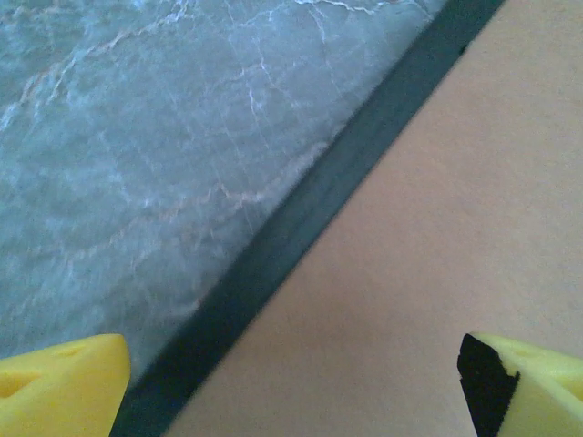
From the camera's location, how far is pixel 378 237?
0.13m

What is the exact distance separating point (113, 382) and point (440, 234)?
0.12 meters

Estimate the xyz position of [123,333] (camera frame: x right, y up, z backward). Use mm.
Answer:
(-54, -38, -117)

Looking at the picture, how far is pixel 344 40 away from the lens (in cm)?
13.2

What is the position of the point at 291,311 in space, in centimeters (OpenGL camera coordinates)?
(0.1, -3.2, -12.4)

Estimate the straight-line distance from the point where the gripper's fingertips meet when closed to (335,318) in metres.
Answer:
0.04

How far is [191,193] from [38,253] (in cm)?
5.1

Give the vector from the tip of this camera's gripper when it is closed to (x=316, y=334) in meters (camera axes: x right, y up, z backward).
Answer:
(0.009, -0.006, -0.032)

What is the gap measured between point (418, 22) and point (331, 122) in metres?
0.06

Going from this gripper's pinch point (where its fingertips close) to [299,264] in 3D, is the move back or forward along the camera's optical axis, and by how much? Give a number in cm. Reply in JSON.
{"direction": "forward", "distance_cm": 3.2}

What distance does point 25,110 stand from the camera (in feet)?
0.37

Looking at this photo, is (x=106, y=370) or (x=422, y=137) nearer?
(x=106, y=370)

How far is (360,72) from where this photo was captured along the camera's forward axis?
0.13 m

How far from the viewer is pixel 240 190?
0.12m

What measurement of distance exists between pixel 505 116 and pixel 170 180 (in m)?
0.13

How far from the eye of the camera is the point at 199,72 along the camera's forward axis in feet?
0.41

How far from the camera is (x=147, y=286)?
118 millimetres

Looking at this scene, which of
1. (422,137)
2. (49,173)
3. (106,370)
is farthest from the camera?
(422,137)

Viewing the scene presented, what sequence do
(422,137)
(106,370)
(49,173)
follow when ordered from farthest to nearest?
(422,137) > (49,173) > (106,370)

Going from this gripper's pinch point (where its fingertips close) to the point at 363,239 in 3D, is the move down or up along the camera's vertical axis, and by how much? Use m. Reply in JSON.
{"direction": "up", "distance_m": 0.027}

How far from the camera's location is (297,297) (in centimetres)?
12.5

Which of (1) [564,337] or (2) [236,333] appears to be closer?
(2) [236,333]

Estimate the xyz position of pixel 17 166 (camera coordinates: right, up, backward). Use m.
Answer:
(-0.086, 0.017, -0.113)

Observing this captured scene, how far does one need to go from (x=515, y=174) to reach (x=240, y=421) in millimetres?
138

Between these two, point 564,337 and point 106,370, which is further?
point 564,337

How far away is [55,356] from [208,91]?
9.1 cm

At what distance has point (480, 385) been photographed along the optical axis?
0.271ft
